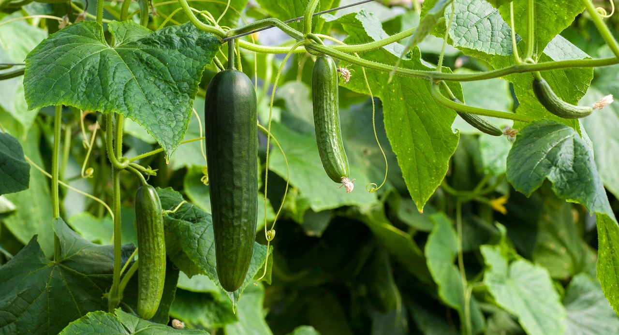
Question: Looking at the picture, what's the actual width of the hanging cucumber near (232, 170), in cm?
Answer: ~3.6cm.

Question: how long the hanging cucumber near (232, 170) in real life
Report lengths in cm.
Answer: ~18.3cm.

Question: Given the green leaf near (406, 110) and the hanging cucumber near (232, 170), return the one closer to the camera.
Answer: The hanging cucumber.

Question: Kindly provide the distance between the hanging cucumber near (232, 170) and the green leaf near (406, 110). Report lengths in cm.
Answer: ~24.0cm.

